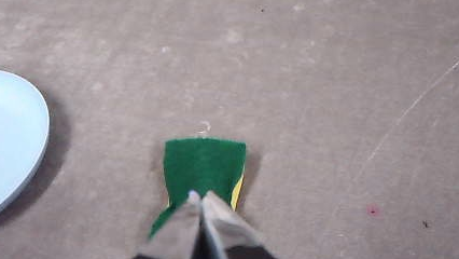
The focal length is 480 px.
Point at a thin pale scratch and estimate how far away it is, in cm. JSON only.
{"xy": [449, 70], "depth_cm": 46.9}
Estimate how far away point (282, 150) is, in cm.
42.4
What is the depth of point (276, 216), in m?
0.382
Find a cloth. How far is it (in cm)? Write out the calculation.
Location: (204, 168)
Endpoints: (165, 184), (239, 197)
Apparent size = √((239 − 165)² + (197 − 184)²) = 75 px
Physical size ≈ 6.0 cm
Distance from the camera = focal length × physical size ÷ apparent size = 480 × 6.0 ÷ 75 = 38.4 cm
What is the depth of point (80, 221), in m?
0.396
